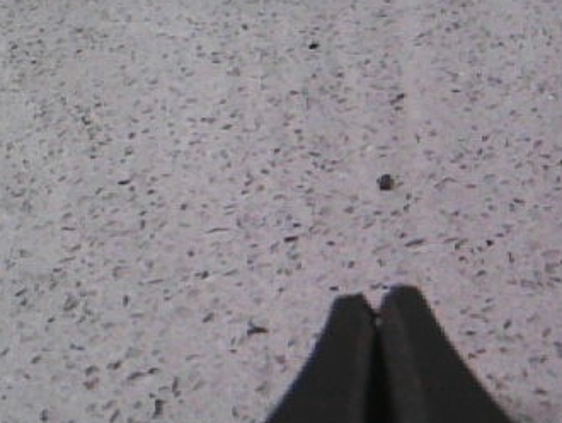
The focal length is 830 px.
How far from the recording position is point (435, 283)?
0.582 feet

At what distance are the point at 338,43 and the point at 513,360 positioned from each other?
0.127m

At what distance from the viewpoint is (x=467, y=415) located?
8.2 cm

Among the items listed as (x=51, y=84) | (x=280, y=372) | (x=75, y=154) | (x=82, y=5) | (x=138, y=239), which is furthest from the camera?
(x=82, y=5)

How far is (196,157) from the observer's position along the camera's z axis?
0.223m

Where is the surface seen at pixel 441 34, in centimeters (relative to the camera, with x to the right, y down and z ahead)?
(4.9, -5.4, 24.9)

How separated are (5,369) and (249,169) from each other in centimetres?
7.1

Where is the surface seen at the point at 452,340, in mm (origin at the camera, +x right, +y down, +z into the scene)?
(34, 26, 167)

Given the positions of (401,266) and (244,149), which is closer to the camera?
(401,266)

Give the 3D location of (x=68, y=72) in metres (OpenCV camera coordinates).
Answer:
(-0.065, -0.043, 0.264)

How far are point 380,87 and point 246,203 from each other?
0.056 m

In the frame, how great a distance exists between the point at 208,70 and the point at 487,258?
4.43 inches

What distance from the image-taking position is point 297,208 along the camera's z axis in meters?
0.202

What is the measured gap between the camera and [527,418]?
0.152 meters

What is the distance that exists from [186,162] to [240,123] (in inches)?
0.78

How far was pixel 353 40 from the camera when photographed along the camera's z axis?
10.02 inches

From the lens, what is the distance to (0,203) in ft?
0.729

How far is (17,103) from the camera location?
0.256m

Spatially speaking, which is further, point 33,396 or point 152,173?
point 152,173

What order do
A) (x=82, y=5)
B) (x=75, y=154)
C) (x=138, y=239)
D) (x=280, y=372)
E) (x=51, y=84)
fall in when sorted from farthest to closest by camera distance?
(x=82, y=5) > (x=51, y=84) > (x=75, y=154) > (x=138, y=239) > (x=280, y=372)

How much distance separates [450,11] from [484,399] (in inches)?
7.69

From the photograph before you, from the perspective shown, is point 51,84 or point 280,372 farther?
point 51,84

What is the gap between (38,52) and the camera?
27.7 cm
